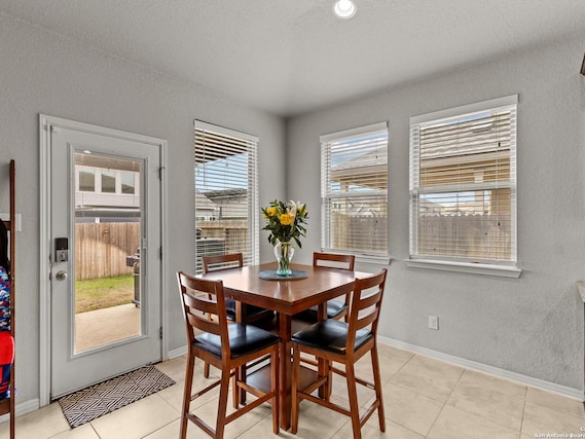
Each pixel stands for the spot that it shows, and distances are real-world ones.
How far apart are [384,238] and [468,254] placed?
826mm

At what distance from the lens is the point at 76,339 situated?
2441 millimetres

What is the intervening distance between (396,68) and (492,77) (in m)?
0.80

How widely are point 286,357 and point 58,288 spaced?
1.78 metres

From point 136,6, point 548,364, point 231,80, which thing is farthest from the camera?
point 231,80

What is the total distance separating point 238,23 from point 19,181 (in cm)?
186

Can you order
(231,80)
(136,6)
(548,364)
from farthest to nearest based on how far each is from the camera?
1. (231,80)
2. (548,364)
3. (136,6)

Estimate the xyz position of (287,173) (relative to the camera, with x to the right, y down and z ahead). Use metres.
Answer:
(-0.06, -0.62, 4.24)

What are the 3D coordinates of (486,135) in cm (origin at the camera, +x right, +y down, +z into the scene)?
(171, -74, 275)

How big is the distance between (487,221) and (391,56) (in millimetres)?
1651

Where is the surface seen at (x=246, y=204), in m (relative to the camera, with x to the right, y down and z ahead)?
(-0.56, -0.19, 3.82)

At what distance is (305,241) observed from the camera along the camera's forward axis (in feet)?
13.2

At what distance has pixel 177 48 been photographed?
8.31 feet

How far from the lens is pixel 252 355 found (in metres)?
1.76

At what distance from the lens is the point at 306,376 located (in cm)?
237

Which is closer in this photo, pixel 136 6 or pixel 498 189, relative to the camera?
pixel 136 6

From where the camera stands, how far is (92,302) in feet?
8.36

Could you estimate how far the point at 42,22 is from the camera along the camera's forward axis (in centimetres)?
220

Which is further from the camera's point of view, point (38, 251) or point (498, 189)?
point (498, 189)

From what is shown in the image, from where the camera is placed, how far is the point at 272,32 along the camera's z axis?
7.59ft

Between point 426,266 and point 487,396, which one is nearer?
point 487,396

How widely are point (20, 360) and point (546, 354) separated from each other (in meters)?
3.85

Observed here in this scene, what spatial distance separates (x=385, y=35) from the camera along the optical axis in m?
2.34
